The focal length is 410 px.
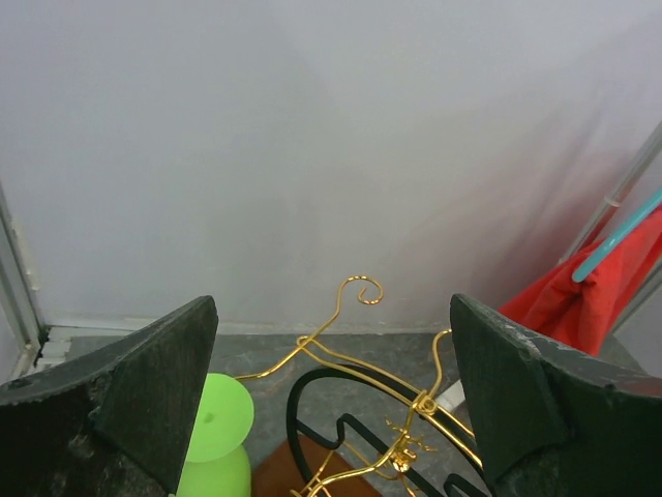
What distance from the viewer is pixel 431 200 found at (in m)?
0.60

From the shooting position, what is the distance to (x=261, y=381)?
638 mm

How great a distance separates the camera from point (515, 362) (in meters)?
0.09

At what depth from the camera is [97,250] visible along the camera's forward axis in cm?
57.0

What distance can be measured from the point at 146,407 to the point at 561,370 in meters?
0.09

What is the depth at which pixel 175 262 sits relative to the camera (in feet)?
1.98

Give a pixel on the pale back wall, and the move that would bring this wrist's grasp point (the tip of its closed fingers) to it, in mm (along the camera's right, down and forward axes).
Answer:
[310,155], offset (-32, -139, 377)

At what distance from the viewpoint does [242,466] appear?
0.37m

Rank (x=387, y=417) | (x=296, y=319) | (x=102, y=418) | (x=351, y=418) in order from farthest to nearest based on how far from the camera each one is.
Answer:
(x=296, y=319), (x=387, y=417), (x=351, y=418), (x=102, y=418)

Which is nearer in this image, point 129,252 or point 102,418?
point 102,418

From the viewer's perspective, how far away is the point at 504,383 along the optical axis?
0.10 meters

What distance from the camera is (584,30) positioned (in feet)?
1.59

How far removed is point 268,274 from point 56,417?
1.916ft

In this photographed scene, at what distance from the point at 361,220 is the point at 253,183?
0.547 feet

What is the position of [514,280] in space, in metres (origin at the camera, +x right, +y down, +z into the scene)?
(0.334, 0.061, 0.758)

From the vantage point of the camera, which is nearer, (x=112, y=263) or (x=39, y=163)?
(x=39, y=163)

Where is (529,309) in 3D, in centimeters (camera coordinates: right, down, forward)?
(27.7, 8.8, 58.0)

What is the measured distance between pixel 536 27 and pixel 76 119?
54.5cm
